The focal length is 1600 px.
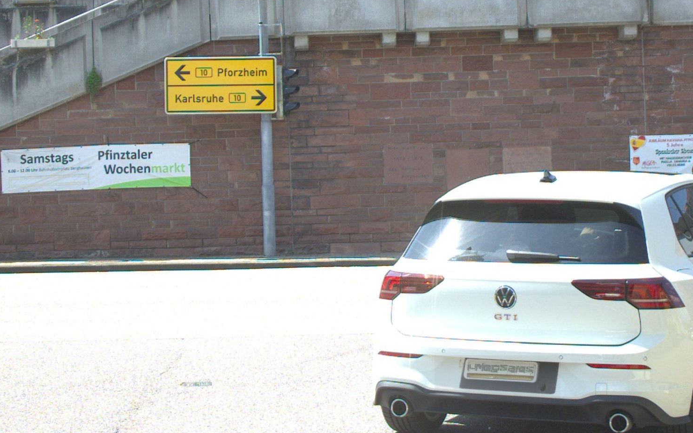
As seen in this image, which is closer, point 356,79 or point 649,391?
point 649,391

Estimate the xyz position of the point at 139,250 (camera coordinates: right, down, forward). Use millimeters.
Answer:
(-3813, 616, 29472)

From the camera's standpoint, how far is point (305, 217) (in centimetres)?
2946

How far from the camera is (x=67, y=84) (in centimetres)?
2933

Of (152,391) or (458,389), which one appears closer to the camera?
(458,389)

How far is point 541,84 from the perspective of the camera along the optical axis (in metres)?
29.5

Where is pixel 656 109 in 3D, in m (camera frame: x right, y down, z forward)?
(5.69, -1.95, 29.58)

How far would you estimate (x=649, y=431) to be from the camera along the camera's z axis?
297 inches

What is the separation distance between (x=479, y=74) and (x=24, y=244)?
895 cm

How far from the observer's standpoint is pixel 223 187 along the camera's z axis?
2939cm

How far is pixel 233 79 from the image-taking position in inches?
1133

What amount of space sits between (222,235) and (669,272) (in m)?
21.9

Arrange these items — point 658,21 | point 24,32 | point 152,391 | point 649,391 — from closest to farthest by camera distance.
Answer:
1. point 649,391
2. point 152,391
3. point 658,21
4. point 24,32

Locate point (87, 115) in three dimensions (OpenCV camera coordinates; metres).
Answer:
(-4.78, -1.84, 29.55)

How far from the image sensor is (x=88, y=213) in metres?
29.6

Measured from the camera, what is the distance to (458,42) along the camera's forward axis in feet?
96.8

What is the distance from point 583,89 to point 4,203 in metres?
10.9

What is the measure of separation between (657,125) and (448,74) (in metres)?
3.94

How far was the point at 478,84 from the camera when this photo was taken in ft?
97.1

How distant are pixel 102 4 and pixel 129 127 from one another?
3.89 meters

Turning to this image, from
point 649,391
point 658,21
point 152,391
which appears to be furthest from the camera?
point 658,21

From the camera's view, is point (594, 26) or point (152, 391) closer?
point (152, 391)

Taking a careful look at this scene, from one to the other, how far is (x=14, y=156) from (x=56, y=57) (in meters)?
1.99
